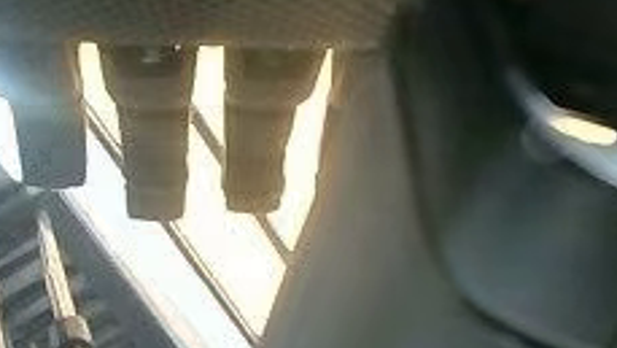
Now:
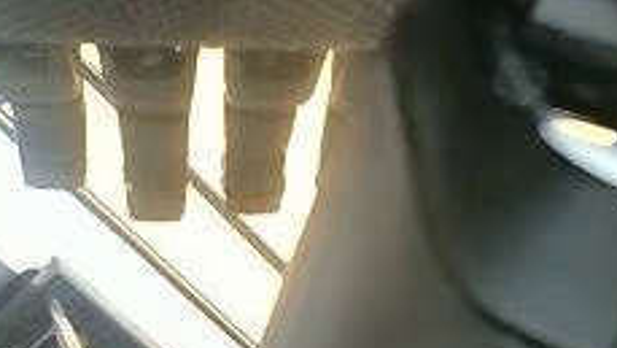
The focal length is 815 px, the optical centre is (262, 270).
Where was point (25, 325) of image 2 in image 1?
[12, 230]
